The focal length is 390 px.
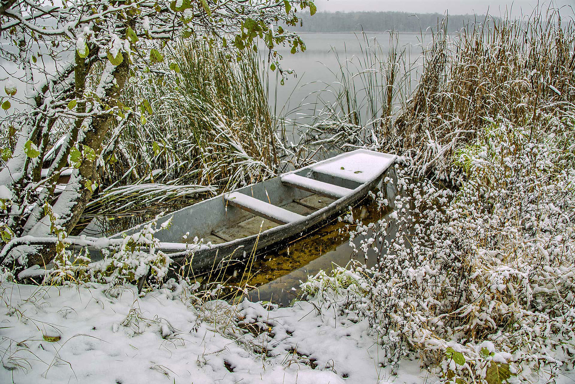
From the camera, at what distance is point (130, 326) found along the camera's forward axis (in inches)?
59.7

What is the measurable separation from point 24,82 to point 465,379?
2.05m

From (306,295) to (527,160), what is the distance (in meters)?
1.55

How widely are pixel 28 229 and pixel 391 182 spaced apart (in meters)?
3.48

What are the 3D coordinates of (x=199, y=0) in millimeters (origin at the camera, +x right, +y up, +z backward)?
(-286, 625, -1283)

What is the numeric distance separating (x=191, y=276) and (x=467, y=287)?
4.73ft

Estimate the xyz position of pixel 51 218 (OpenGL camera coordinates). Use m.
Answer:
(-0.94, -0.11, -1.56)

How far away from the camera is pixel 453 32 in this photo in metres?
4.28

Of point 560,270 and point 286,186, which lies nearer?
point 560,270

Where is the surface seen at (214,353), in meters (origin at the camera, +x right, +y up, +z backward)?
(-0.27, -0.60, -1.47)

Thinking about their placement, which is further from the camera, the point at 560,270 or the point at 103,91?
the point at 103,91

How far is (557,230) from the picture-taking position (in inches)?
77.7

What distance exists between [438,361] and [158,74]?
1.97 meters

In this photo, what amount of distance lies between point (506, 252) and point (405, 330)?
76 cm

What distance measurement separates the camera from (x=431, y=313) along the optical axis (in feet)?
5.32

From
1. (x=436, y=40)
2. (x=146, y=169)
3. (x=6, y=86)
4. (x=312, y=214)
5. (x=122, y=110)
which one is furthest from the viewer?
(x=436, y=40)

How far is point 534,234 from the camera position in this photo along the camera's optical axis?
7.21ft

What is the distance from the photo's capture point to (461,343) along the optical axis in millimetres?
1504

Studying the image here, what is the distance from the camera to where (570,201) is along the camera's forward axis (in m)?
2.16

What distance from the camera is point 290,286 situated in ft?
8.23

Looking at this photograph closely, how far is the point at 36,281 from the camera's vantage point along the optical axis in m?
1.79

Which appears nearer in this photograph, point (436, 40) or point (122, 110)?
point (122, 110)

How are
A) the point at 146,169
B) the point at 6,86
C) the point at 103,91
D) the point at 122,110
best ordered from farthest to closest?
the point at 146,169, the point at 103,91, the point at 122,110, the point at 6,86
